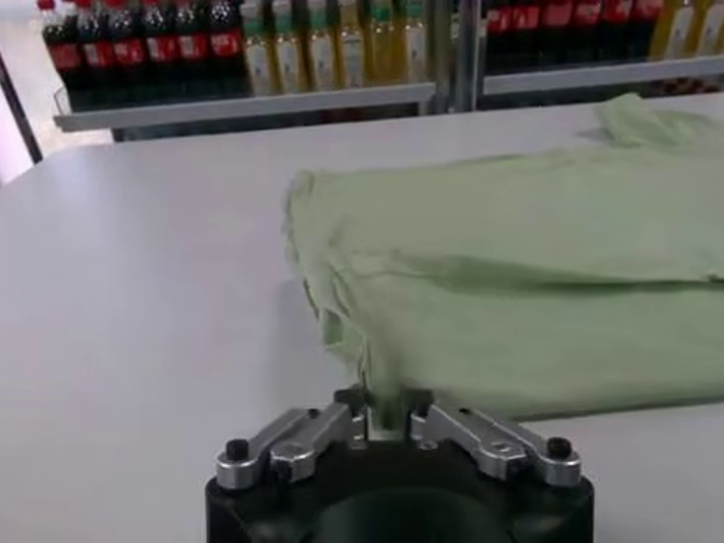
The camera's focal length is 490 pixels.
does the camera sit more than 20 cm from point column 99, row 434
yes
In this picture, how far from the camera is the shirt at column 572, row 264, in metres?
0.329 m
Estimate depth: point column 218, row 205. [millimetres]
469 mm
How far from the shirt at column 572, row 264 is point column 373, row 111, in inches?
44.5 in
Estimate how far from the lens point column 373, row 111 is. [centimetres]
136.5 cm
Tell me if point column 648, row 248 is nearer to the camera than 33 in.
yes
